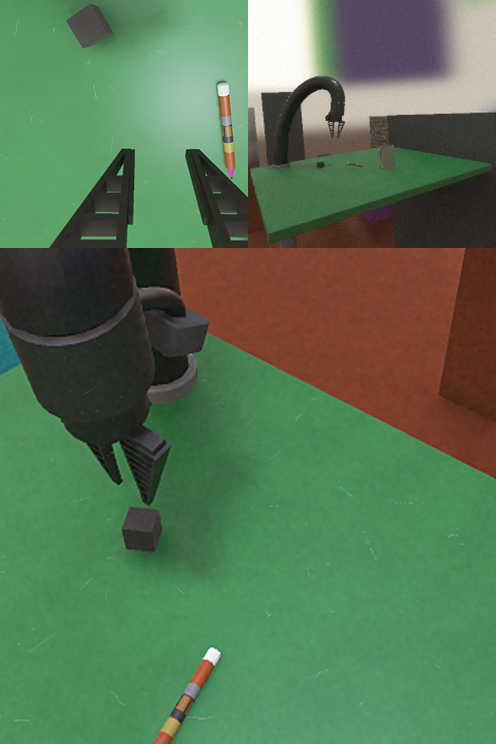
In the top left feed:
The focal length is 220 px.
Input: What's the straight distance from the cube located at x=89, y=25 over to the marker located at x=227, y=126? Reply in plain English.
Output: Straight line: 17.8 centimeters.
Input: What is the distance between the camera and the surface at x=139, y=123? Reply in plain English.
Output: Maybe 27.0 centimeters.
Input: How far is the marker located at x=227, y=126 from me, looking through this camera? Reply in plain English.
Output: Its depth is about 24.3 centimeters.
